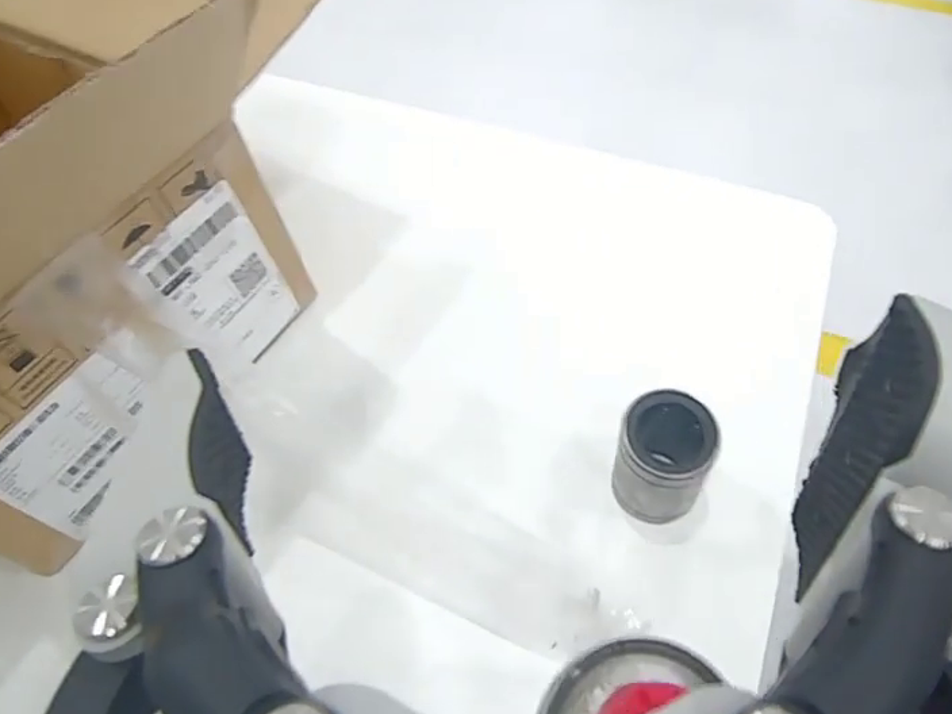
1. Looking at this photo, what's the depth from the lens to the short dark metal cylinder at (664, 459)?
33.0 cm
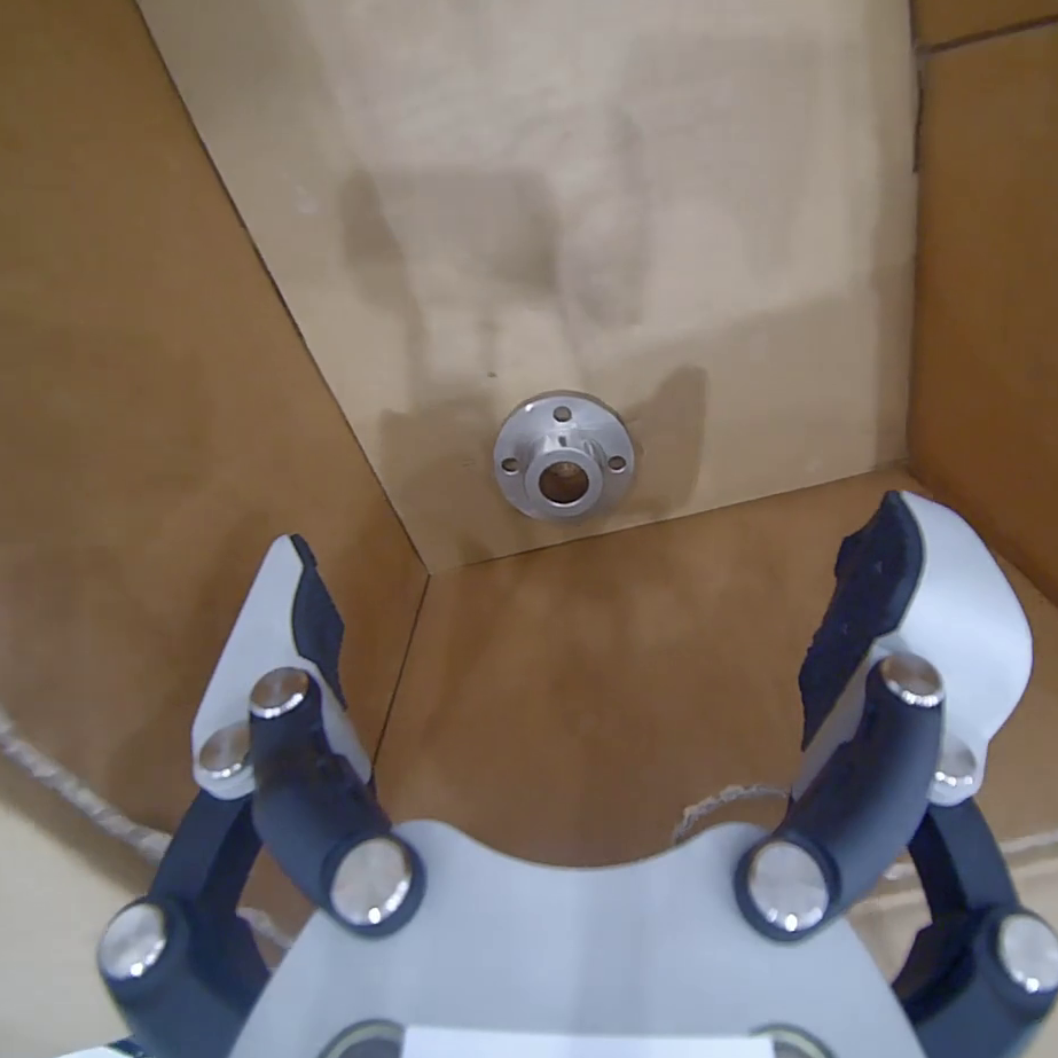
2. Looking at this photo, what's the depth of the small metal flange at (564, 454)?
20.4 cm
